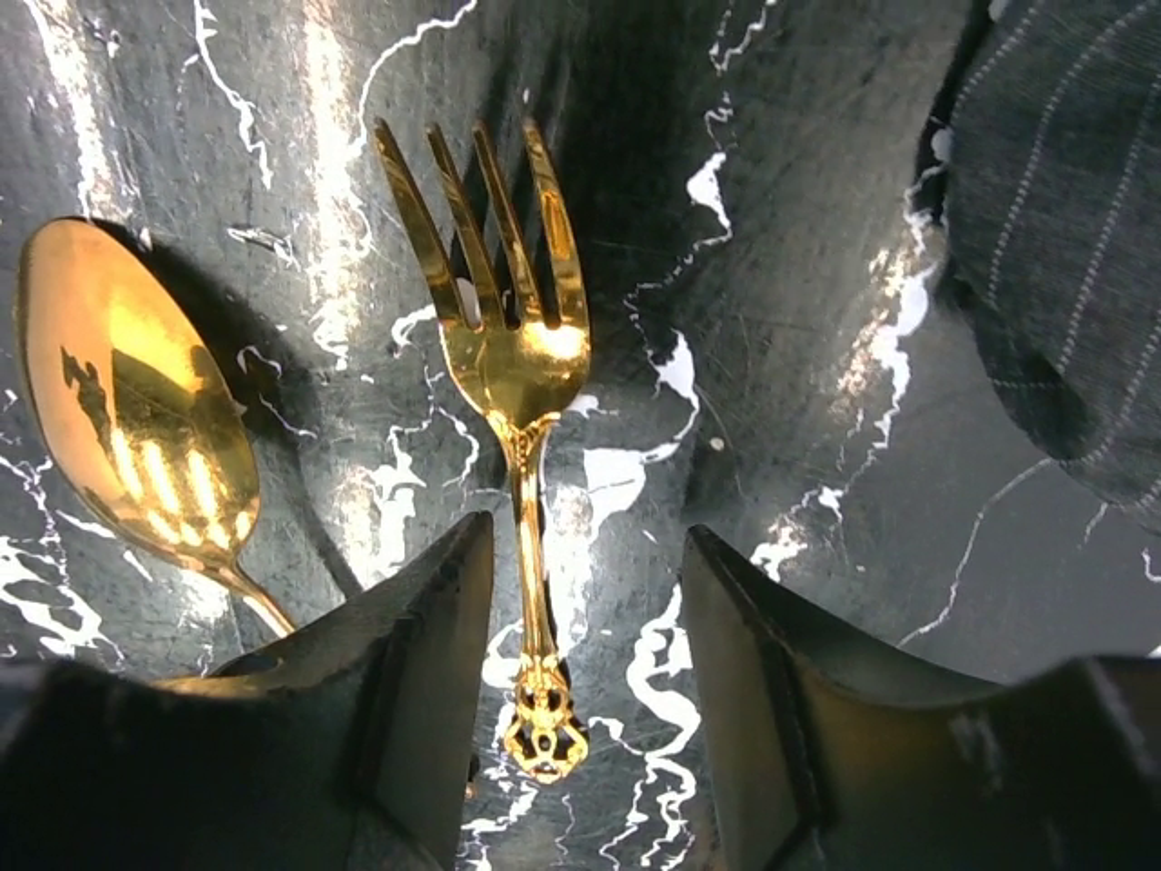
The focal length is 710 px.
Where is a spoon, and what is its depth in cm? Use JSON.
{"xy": [131, 400], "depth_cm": 13.2}
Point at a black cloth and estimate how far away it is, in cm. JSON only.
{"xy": [1042, 137], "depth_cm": 9.5}
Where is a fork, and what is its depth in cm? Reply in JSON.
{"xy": [517, 372], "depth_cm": 12.8}
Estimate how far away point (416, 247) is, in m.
0.12
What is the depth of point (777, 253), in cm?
11.7
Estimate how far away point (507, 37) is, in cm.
10.0
